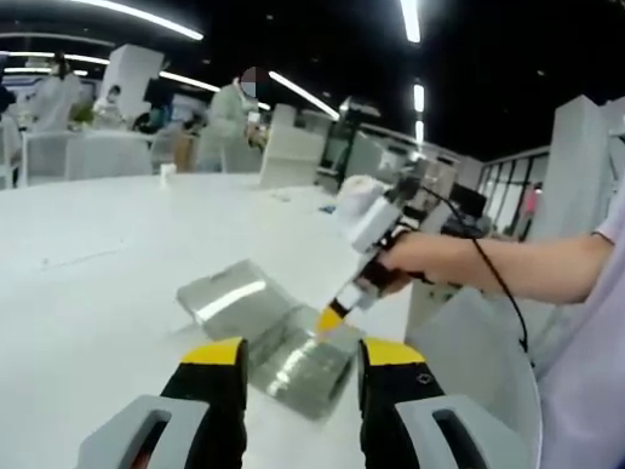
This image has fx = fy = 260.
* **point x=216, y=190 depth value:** 108.9 cm
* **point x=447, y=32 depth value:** 196.1 cm
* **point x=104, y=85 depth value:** 323.2 cm
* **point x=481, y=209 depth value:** 338.7 cm
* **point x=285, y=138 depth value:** 134.2 cm
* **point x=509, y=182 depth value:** 446.9 cm
